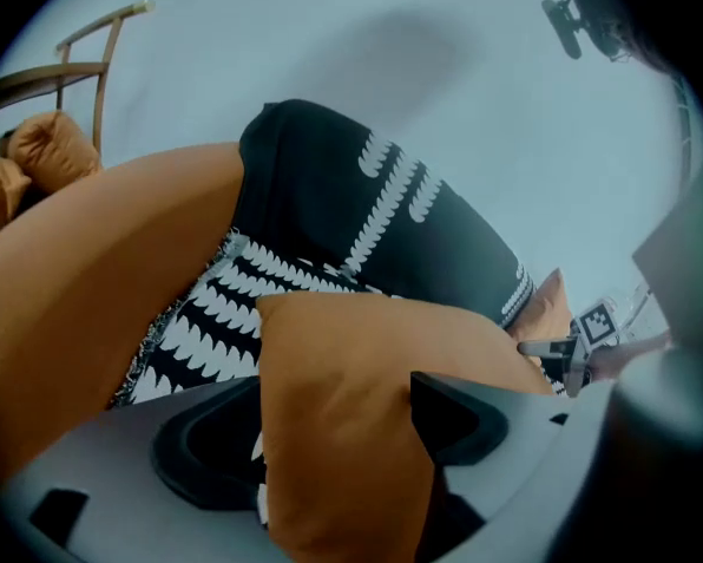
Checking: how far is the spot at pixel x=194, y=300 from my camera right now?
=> about 170 mm
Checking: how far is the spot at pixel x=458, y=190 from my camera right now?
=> about 366 mm
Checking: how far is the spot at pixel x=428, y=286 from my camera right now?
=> about 433 mm
